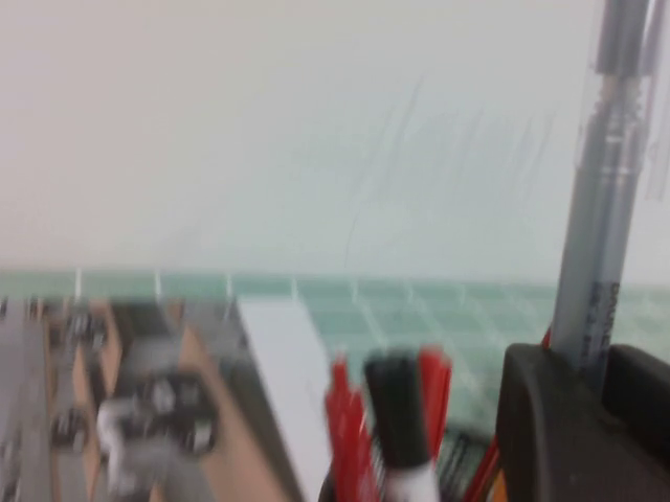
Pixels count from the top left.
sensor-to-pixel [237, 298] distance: 439 millimetres
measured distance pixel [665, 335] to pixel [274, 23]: 408 millimetres
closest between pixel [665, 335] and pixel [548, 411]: Pixel [548, 411]
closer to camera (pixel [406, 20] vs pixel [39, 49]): Pixel [39, 49]
